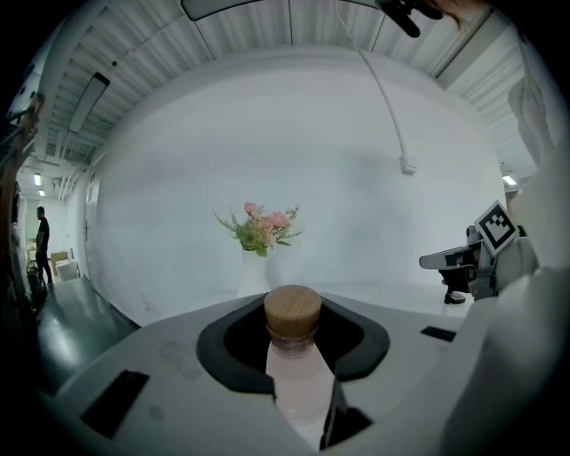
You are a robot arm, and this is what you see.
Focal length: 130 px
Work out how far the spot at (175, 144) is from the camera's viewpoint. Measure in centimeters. 62.8 cm
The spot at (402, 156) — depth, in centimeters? 50.3 cm
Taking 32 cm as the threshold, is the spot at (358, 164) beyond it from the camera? Yes
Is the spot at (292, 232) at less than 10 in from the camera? No
